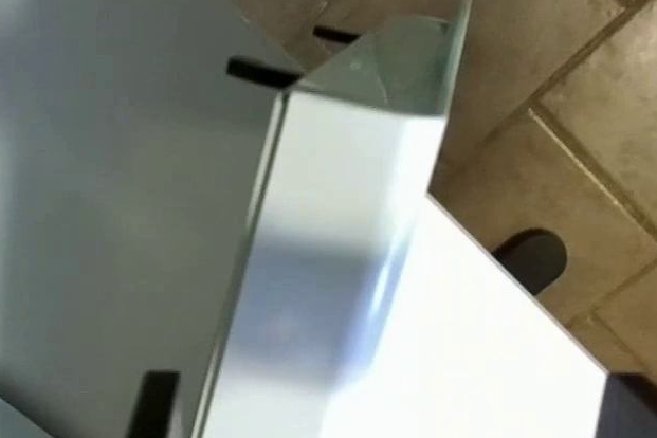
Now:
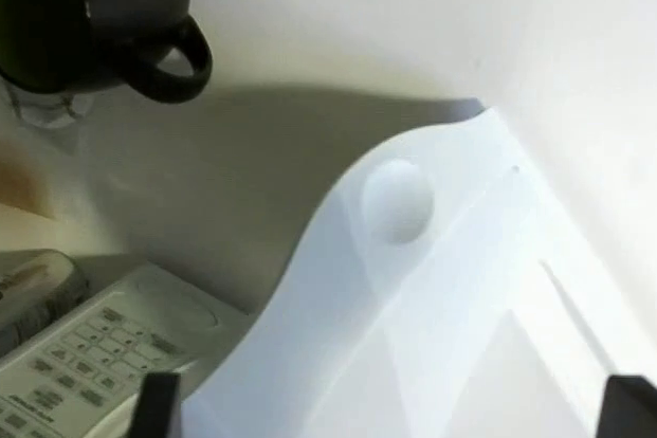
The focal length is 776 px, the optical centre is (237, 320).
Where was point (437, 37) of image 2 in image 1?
out of view
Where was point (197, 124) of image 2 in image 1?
out of view
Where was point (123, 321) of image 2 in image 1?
out of view
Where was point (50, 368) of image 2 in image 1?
out of view
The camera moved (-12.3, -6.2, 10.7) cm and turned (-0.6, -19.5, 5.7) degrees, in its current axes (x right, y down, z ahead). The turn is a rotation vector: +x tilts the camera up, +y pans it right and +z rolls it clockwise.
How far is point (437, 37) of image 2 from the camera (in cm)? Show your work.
In image 1: out of view, so can't triangulate
Depth ≈ 39.4 cm
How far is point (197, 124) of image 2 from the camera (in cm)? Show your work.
In image 1: out of view, so can't triangulate
Depth ≈ 49.3 cm
